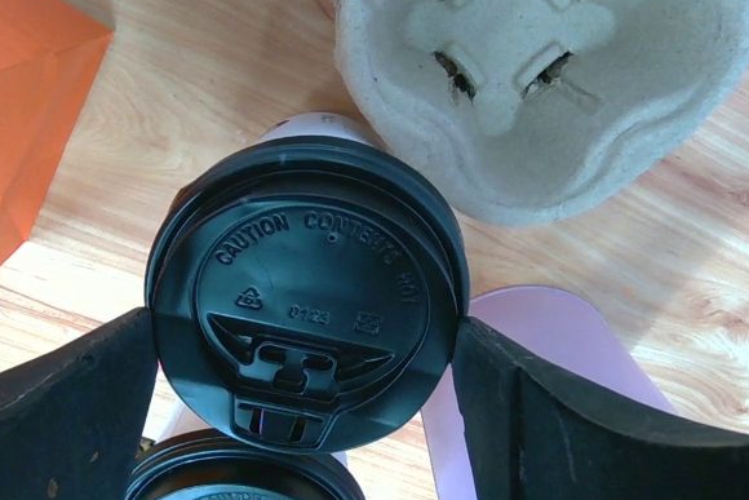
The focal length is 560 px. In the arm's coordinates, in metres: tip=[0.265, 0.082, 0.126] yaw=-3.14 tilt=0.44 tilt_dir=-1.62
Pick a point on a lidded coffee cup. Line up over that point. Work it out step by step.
Lidded coffee cup: at (306, 290)
Spot straight below the gripper: (303, 322)
Offset right in the picture: about 0.002 m
Offset up in the picture: about 0.016 m
Picture right, in the arm's axes = (cos(yaw), sin(yaw)) = (cos(-3.14), sin(-3.14)) = (-1.000, -0.002)
Picture up, in the arm's axes = (-sin(yaw), cos(yaw)) = (0.002, -1.000)
Move = offset right * picture right + offset up * picture up = 0.002 * (-1.000, -0.002) + 0.016 * (0.002, -1.000) = (-0.002, -0.016) m
Target = tip + move = (0.265, 0.082) + (-0.002, -0.016) = (0.263, 0.066) m
Length of the move = sqrt((-0.002)^2 + (-0.016)^2) = 0.016 m
Already lined up (within 0.02 m)? 0.016 < 0.02, so yes
